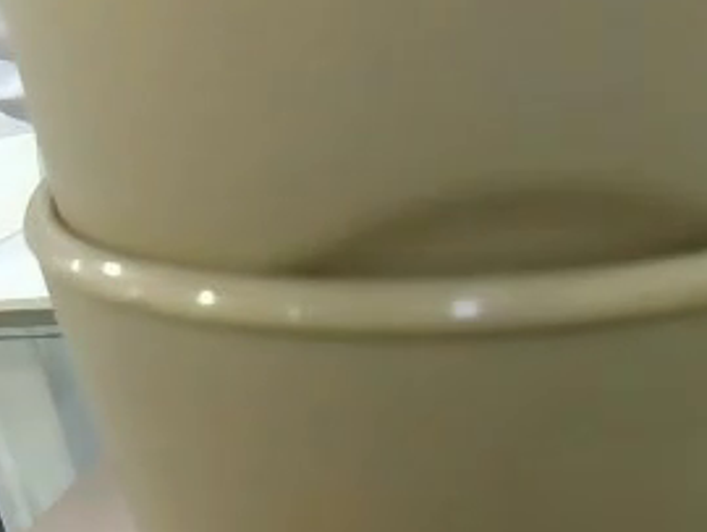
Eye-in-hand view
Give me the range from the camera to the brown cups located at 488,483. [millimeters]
~60 mm

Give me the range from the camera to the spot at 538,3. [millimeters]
~50 mm

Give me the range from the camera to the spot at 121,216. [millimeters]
~63 mm

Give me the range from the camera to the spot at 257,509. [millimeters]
~66 mm

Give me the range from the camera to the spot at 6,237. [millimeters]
~1478 mm

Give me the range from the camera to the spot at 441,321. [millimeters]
~56 mm

